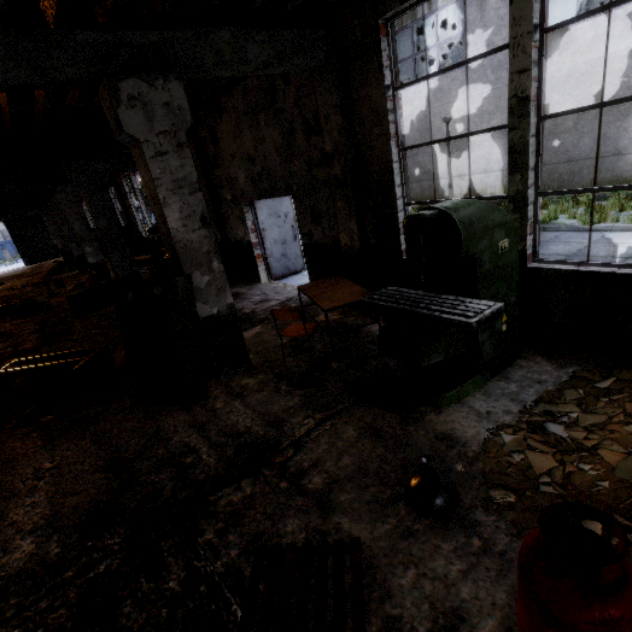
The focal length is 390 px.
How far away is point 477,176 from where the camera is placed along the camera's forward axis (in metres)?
15.5

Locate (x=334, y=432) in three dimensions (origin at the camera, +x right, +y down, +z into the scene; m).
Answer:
(0.20, 1.26, 4.09)

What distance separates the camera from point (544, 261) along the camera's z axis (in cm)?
478

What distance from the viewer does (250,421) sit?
4.58 m

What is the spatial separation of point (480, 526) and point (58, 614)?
10.5 ft

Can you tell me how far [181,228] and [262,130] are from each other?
436 centimetres

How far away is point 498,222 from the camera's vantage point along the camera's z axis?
4094 mm

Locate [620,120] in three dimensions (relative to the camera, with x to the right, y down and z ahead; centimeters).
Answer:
(868, -555, 1165)

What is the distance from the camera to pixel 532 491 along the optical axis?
9.70 feet

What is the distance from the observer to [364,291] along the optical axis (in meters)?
5.82

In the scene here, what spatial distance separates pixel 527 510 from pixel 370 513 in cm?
116

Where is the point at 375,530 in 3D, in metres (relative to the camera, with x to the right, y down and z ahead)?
(0.46, 1.66, 2.89)

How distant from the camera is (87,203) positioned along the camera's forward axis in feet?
31.2

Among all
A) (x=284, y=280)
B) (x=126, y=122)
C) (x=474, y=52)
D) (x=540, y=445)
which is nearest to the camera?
(x=540, y=445)

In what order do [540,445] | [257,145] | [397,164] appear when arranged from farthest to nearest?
[257,145]
[397,164]
[540,445]

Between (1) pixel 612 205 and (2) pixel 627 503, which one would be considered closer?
(2) pixel 627 503

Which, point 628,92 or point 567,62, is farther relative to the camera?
point 567,62

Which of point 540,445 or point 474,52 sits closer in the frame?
point 540,445

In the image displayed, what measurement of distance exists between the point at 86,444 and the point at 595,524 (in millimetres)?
5330

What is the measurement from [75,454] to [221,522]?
259cm

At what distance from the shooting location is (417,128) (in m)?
16.9

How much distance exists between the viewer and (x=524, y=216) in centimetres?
468

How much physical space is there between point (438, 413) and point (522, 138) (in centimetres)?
314
